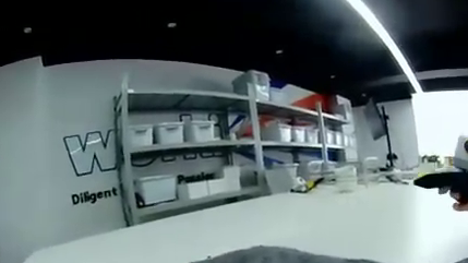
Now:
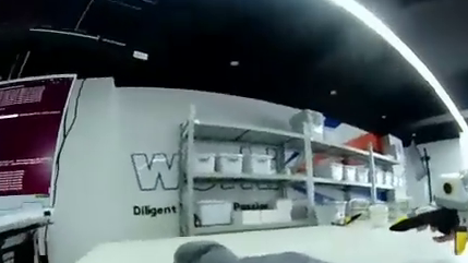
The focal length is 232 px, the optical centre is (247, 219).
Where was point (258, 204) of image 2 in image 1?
[203, 174]
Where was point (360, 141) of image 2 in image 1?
[307, 101]
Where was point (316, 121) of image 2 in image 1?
[262, 82]
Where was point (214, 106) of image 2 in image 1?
[150, 73]
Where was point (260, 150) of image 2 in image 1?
[201, 116]
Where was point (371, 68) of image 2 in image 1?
[322, 27]
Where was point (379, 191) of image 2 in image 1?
[329, 151]
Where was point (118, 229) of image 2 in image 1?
[58, 224]
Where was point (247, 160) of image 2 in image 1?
[188, 129]
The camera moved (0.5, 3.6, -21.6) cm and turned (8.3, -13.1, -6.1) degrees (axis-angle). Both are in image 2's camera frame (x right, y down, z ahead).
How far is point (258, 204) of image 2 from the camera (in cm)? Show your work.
In image 1: (203, 174)
Lens distortion: small
Corrected for the turn = (203, 174) rotated by (-8.3, 13.1, 6.1) degrees = (260, 207)
Disparity in y = 207 - 204 = 3 px, too small to triangulate
Depth by eye ~ 325.1 cm
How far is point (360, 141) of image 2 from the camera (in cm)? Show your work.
In image 1: (307, 101)
Lens distortion: too large to triangulate
Depth by eye ~ 448.9 cm
